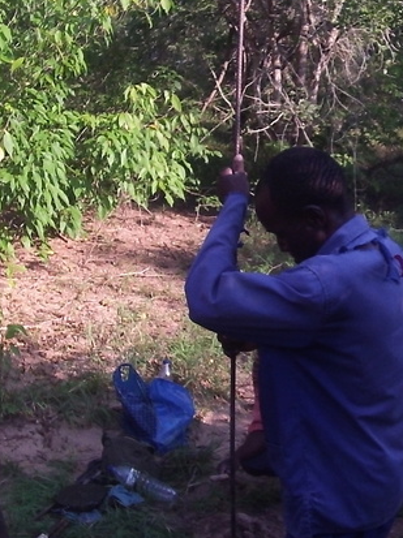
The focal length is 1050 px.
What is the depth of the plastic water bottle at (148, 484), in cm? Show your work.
Endpoints: (110, 467), (175, 501)
True span ≈ 32.8 cm
Span in pixels = √((175 - 110)² + (501 - 467)²) = 73 px
Distance from the camera = focal length · true span / span in pixels = 1050 · 32.8 / 73 = 471.8 cm
